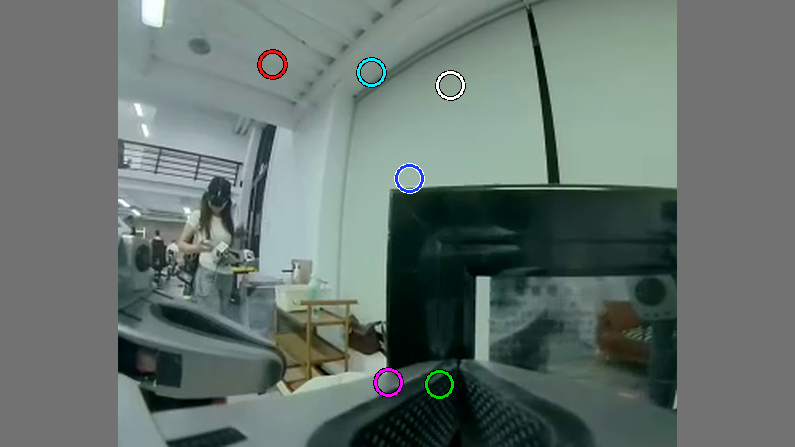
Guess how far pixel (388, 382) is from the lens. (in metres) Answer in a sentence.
Pixel (388, 382) sits 0.08 m from the camera.

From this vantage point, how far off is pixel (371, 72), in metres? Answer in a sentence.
The distance between the lens and pixel (371, 72) is 1.94 m.

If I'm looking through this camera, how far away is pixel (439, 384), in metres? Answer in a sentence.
In this image, the depth of pixel (439, 384) is roughly 0.08 m.

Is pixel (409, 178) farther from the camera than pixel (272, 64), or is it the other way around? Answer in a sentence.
Comparing pixel (409, 178) with pixel (272, 64), the object at greater depth is pixel (272, 64).

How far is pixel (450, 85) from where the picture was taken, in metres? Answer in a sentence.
Along the camera's viewing axis, pixel (450, 85) is 1.37 m out.

